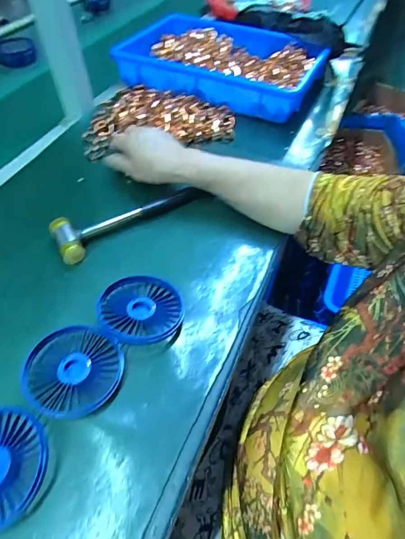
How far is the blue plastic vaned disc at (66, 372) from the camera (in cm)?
32.1
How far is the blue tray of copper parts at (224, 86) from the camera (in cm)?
70.5
